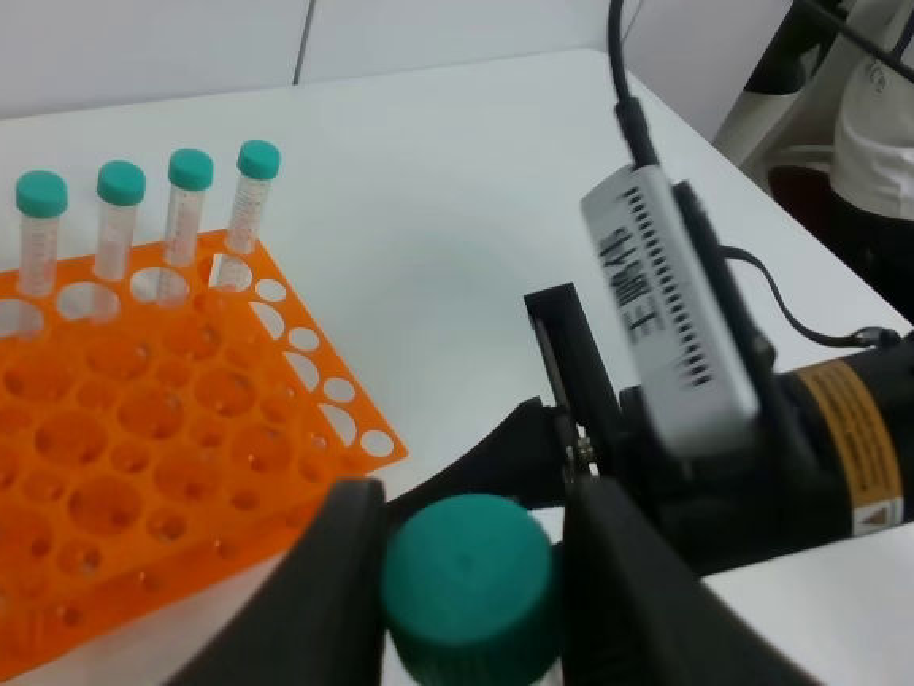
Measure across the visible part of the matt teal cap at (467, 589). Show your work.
True size: about 2.0 cm
Edge pixels: (381, 589), (559, 589)
Size in the image = 559 - 381 = 178 px
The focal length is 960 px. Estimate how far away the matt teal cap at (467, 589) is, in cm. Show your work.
Depth = focal length * true size / size in the image = 960 * 2.0 / 178 = 10.8 cm
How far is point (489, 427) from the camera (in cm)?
52.5
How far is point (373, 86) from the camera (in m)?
0.718
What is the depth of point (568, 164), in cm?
73.3
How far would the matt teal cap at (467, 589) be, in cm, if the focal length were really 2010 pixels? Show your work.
Depth = focal length * true size / size in the image = 2010 * 2.0 / 178 = 22.6 cm
